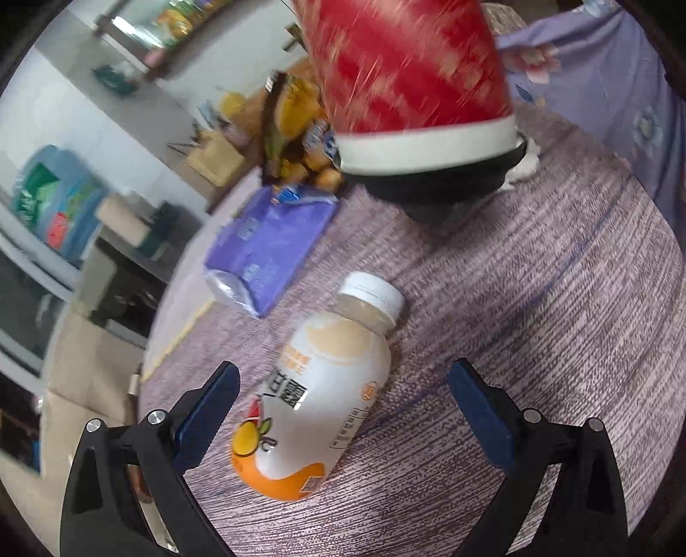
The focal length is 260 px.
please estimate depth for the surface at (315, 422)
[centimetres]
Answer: 11.5 cm
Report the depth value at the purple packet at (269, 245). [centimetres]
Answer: 28.4 cm
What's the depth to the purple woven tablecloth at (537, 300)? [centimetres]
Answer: 12.6 cm
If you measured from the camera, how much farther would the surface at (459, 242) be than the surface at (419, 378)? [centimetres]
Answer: 3.1 cm
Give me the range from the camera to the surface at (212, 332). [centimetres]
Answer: 29.5 cm
